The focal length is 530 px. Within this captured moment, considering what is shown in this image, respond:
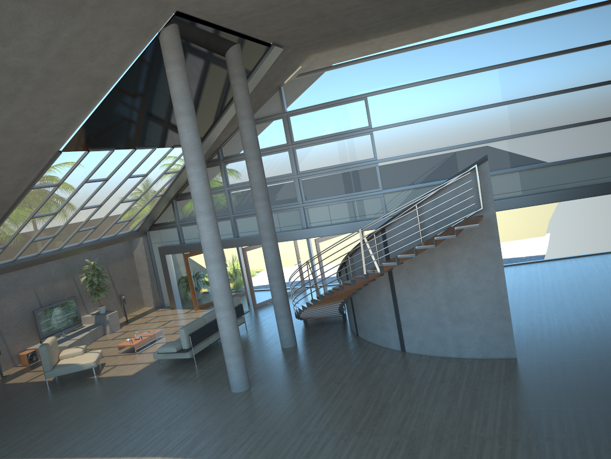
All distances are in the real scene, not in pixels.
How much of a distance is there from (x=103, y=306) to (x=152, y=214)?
339 cm

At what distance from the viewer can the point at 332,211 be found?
15627 mm

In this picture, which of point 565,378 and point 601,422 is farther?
point 565,378

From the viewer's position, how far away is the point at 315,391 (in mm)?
9593

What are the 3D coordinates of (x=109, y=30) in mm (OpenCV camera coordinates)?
(-3199, -3253, 8652)

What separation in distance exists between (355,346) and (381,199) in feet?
16.5

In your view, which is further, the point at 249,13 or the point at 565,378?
the point at 249,13

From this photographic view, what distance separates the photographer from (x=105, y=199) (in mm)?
14488

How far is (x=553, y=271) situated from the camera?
1472 cm

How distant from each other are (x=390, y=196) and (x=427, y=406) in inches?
303

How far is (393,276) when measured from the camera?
10487 mm

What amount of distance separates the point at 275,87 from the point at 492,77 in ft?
19.6

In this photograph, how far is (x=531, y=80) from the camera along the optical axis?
541 inches

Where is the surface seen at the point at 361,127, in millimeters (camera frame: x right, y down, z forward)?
(1568, -2892, 14954)

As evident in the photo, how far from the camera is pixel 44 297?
16237mm

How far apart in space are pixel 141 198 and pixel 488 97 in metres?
10.4

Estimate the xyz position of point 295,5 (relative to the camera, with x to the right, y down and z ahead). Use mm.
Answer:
(-197, -4355, 10286)

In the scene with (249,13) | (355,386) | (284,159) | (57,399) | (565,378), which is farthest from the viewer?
(284,159)

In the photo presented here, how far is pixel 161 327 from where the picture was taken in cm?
1512

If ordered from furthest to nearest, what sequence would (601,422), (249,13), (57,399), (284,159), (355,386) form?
(284,159) > (57,399) > (249,13) > (355,386) > (601,422)

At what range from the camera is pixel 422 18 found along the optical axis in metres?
13.1

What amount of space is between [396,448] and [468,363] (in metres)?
2.98

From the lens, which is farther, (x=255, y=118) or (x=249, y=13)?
(x=255, y=118)
